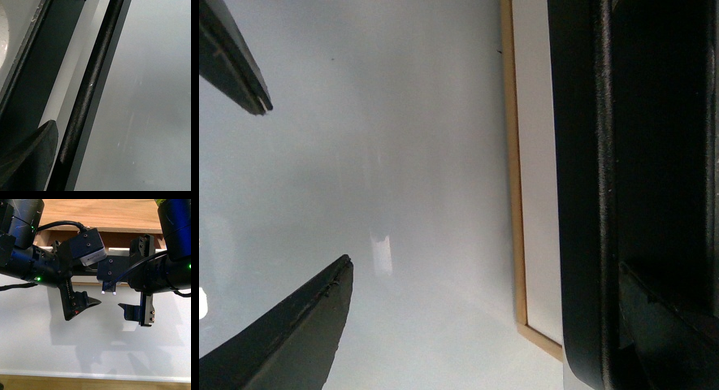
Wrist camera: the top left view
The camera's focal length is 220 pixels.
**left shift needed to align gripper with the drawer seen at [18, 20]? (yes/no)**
yes

